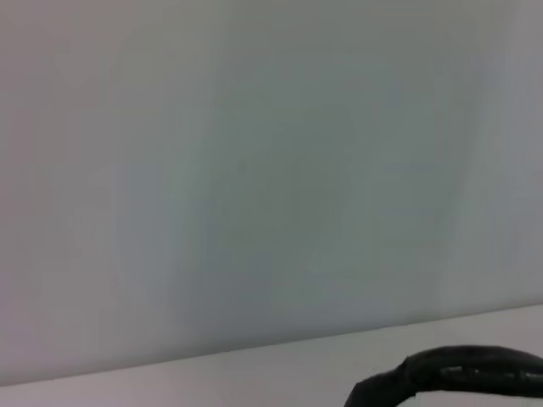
does pixel x=107, y=269 sit further than 580 mm away from the lens
Reply YES or NO.
NO

does pixel x=134, y=337 sit further than 500 mm away from the lens
Reply YES or NO.
NO

does pixel x=92, y=221 sit further than 800 mm away from the lens
Reply YES or NO.
NO

does pixel x=478, y=123 sit further than 300 mm away from the lens
Reply YES or NO.
YES

